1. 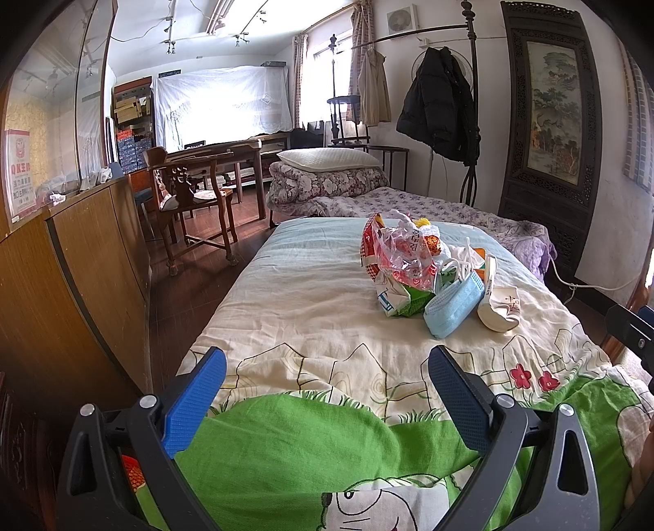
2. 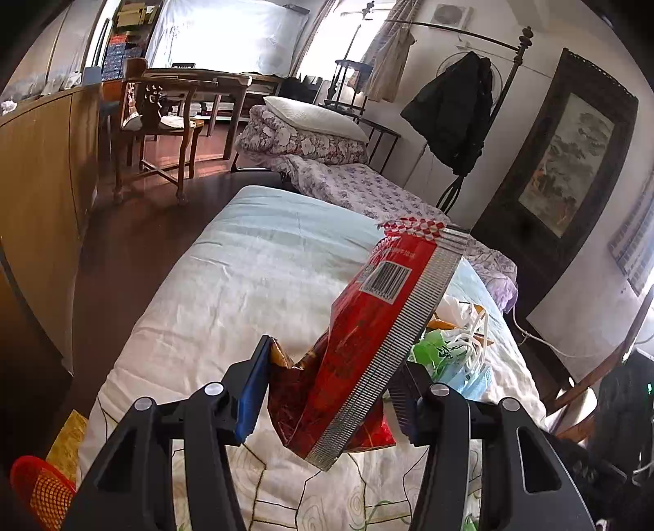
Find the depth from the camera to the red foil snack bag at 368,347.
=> 83 mm.
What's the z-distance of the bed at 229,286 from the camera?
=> 224 mm.
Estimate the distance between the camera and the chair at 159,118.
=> 804 mm.
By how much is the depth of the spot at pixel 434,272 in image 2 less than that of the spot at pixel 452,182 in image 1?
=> 1401 mm.
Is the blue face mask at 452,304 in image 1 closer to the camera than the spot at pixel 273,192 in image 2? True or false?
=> True.
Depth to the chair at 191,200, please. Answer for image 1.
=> 1208 mm.
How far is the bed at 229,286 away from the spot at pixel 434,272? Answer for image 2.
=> 192 mm.
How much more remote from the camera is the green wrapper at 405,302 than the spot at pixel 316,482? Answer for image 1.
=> 137 mm.
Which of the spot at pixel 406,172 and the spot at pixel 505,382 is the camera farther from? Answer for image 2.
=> The spot at pixel 406,172.
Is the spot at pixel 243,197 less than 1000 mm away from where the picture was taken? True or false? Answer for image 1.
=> False.
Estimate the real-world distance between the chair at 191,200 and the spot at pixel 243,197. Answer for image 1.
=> 1864 mm.
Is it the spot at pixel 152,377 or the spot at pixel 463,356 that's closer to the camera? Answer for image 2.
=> The spot at pixel 152,377.
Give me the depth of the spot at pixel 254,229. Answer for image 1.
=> 1988 mm.
